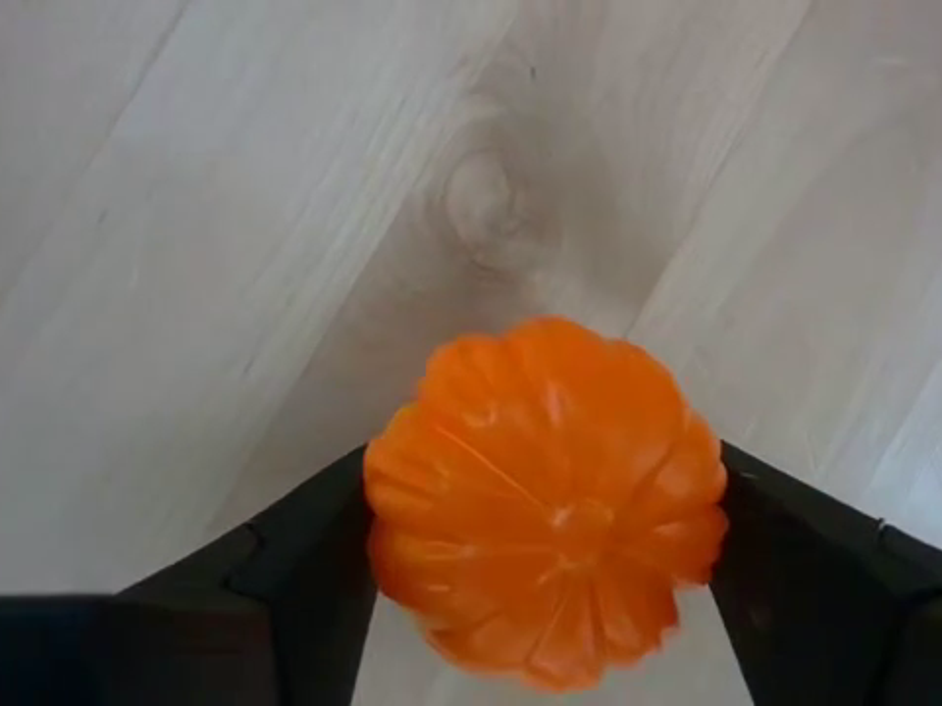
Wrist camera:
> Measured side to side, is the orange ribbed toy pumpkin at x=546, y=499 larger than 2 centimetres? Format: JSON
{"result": true}
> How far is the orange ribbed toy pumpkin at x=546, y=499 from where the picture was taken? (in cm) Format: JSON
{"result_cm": 7.9}
